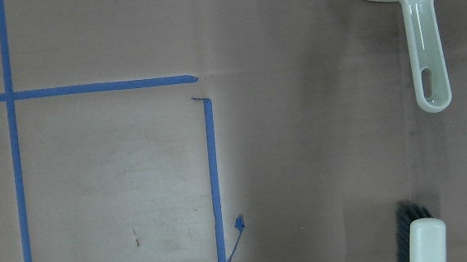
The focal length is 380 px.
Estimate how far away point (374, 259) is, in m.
0.47
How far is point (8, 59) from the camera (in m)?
0.47
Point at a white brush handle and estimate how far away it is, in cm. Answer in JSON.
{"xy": [426, 231], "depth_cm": 41.0}
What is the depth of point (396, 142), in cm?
46.7
